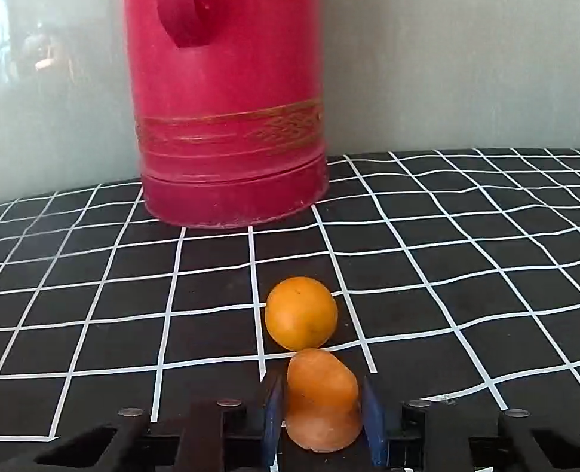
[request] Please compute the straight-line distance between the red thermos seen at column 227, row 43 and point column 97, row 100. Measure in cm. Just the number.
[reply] 20.0
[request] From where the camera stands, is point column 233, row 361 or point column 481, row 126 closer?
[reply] point column 233, row 361
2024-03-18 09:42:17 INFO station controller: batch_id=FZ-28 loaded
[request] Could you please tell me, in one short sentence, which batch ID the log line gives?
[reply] The batch ID in the log line is FZ-28.
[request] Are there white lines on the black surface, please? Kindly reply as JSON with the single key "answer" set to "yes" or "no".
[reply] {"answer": "yes"}
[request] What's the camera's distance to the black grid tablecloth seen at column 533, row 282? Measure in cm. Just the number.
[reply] 22.5
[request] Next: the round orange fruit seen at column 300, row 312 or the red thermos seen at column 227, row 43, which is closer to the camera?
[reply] round orange fruit
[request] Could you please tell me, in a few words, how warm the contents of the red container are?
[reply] Sorry, the photo can't show that.
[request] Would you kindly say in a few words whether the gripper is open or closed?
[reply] Partly closed, around an object.
